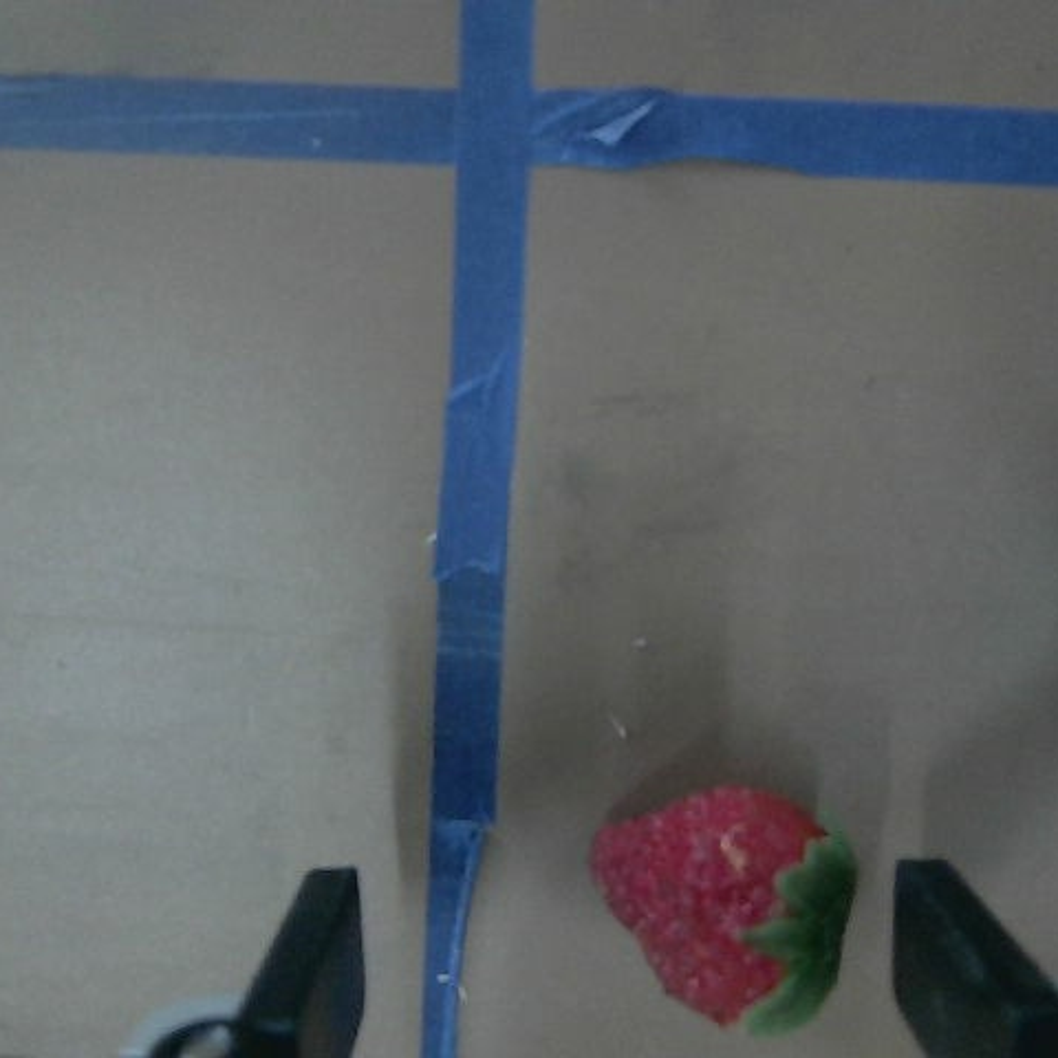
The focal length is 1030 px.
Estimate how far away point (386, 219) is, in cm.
14.3
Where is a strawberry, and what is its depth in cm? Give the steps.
Position in the image: (730, 887)
Edges: (649, 962), (837, 834)
Apparent size = sqrt((837 - 649)**2 + (962 - 834)**2) = 227 px
Actual size ~ 3.2 cm
Depth = focal length * actual size / apparent size = 1030 * 3.2 / 227 = 14.5 cm
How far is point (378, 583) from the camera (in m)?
0.152
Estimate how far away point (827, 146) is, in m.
0.140
